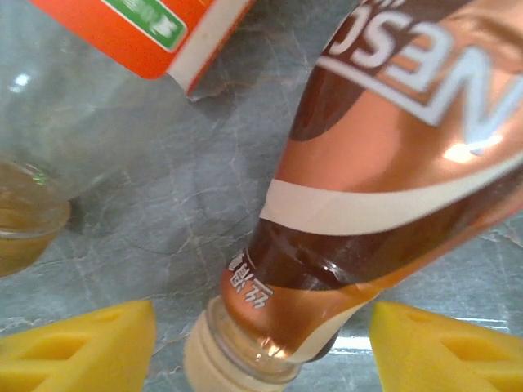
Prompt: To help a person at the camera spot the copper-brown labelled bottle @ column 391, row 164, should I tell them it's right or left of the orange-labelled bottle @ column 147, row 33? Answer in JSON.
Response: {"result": "right"}

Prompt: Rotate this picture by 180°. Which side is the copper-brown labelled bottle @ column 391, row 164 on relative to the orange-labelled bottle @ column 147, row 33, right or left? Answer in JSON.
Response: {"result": "left"}

